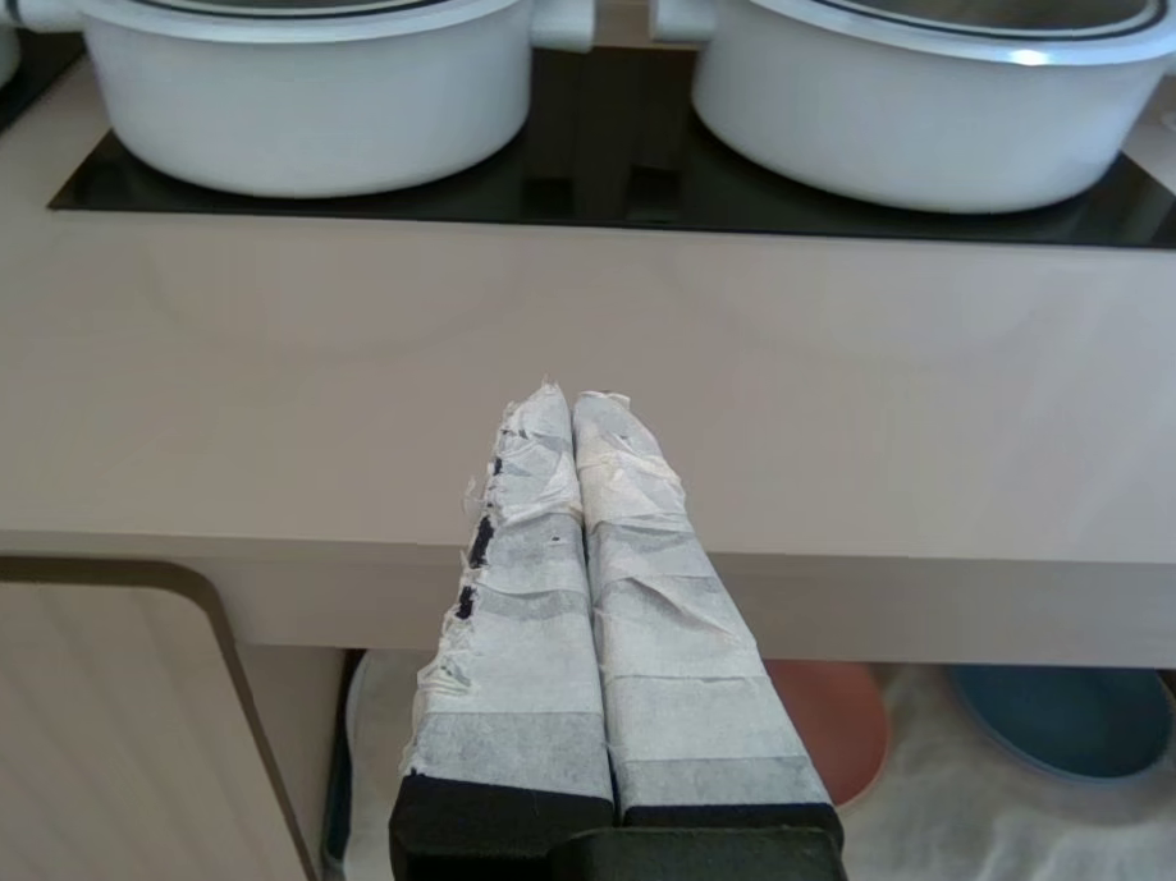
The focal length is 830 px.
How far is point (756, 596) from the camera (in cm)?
38.4
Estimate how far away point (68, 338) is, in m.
0.460
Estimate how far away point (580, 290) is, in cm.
50.9
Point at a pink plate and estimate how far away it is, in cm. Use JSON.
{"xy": [837, 729], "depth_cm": 76.7}
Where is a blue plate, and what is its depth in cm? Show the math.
Location: (1074, 724)
Edge pixels: (979, 720), (1173, 725)
Size in the image = sqrt((1173 - 979)^2 + (725 - 720)^2) = 194 px
True size ≈ 17.6 cm
Distance = focal length * true size / size in the image = 830 * 17.6 / 194 = 75.3 cm
